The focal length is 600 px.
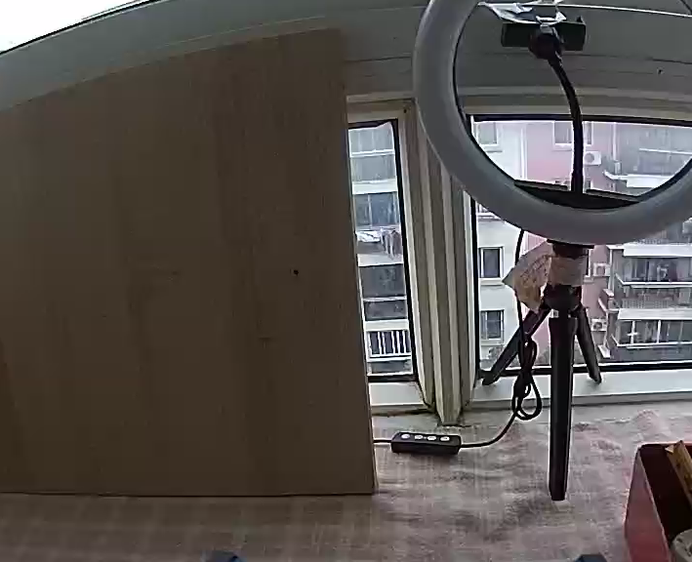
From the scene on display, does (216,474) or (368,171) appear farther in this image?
(368,171)

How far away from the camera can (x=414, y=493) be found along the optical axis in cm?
51.4

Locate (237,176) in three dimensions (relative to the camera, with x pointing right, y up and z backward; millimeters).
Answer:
(-91, 90, -496)

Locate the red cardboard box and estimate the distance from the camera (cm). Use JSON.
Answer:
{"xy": [658, 526], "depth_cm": 32.1}

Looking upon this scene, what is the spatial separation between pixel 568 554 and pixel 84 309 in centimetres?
48.1

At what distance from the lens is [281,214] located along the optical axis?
49.6 cm

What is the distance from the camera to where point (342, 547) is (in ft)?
1.50

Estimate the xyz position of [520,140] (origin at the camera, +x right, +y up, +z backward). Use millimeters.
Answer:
(166, 143, -562)

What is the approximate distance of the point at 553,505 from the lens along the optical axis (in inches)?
18.46

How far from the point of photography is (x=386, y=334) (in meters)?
0.66

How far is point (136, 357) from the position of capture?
20.95 inches

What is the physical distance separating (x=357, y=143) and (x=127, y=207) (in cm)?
22.6

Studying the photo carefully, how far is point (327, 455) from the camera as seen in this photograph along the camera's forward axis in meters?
0.52

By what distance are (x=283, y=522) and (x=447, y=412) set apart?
21.0cm

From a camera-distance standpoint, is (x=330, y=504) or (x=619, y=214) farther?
(x=330, y=504)

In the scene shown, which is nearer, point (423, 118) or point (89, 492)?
point (423, 118)

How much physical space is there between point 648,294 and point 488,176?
29.2 cm

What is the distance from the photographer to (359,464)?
516mm
